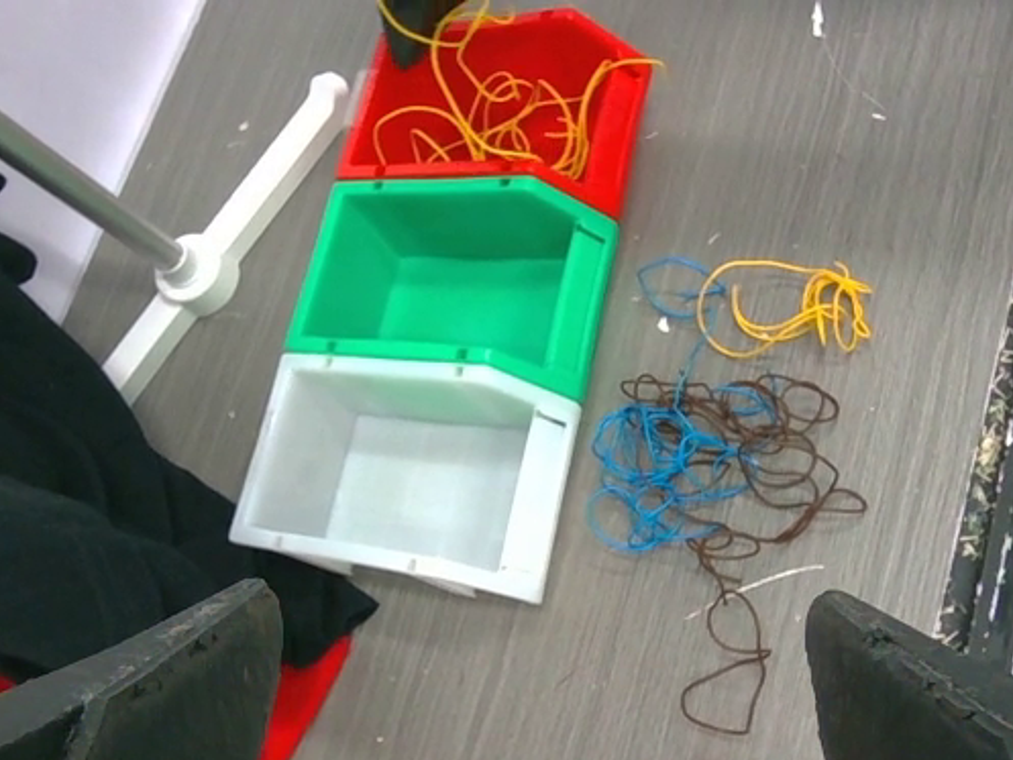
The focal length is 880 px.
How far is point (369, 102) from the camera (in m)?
0.58
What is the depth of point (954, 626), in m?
0.45
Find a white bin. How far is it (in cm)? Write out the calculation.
Position in the image: (412, 453)
Edges: (259, 437), (562, 500)
Apparent size = √((562 − 259)² + (500 − 437)²) = 309 px
Real size ≈ 18.5 cm
Distance = focal length × real size ÷ apparent size = 880 × 18.5 ÷ 309 = 52.7 cm
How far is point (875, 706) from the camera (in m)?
0.12
